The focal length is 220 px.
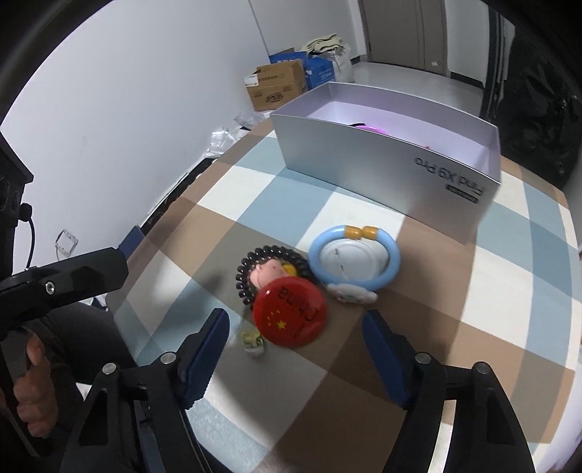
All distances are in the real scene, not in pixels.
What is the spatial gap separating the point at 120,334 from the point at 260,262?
0.531 ft

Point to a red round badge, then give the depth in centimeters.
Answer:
(289,312), 12.3 centimeters

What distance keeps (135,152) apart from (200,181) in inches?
29.60

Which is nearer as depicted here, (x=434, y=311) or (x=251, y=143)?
(x=434, y=311)

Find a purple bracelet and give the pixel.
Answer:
(367, 127)

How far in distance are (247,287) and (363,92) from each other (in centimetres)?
21.6

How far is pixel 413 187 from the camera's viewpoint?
0.133 m

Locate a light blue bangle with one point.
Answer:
(355, 259)

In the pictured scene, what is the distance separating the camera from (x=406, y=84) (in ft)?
3.929

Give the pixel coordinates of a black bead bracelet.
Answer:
(250,263)

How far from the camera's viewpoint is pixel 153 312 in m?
0.160

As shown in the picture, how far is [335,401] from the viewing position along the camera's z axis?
0.105 metres

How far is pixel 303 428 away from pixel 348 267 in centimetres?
10.5

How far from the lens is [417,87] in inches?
45.59

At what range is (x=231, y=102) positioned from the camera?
0.909 metres

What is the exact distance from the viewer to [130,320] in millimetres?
161

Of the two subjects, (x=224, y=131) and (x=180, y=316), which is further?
(x=224, y=131)

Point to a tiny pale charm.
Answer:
(252, 340)

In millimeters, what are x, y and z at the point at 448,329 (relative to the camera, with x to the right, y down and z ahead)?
(93, 47, 109)

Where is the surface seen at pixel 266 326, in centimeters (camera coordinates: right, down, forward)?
(-1.7, 4.2, 12.2)

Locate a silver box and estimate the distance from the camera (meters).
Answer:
(386, 171), 0.140 meters

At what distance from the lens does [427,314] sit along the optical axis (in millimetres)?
118

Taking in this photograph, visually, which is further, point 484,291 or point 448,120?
point 448,120
